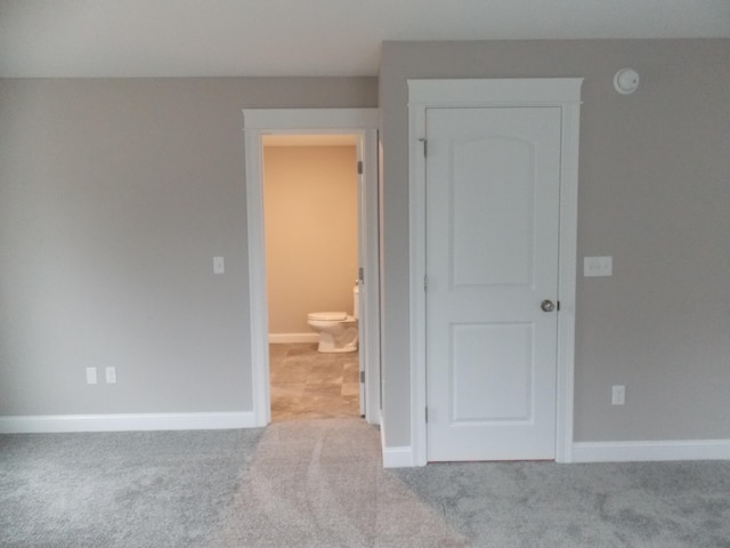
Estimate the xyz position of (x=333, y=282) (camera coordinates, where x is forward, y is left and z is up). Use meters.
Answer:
(5.86, 0.37, -0.10)

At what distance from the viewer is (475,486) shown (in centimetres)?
258

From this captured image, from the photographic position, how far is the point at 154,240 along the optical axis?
10.7 feet

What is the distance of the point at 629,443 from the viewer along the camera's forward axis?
9.39ft

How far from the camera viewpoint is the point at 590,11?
7.53 feet

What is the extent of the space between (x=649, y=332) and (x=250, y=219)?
8.15 feet

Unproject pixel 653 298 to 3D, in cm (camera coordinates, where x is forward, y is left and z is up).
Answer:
(280, -161, -14)

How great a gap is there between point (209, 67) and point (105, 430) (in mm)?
2442

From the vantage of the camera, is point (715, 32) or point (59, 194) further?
point (59, 194)

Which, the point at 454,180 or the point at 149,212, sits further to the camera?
the point at 149,212

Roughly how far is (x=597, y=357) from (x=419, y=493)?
4.11 feet

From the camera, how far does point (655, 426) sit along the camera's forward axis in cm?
287

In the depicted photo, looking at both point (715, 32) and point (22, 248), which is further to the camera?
point (22, 248)

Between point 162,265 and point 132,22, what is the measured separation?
1480 mm

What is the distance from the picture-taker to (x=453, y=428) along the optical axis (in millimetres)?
2820

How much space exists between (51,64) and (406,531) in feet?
10.4

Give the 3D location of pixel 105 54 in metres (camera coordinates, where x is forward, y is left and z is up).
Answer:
(2.77, 1.43, 1.21)

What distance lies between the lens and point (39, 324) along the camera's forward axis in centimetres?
329

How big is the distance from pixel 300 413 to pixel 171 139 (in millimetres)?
2068

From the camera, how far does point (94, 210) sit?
324cm

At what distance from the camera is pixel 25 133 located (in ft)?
10.4
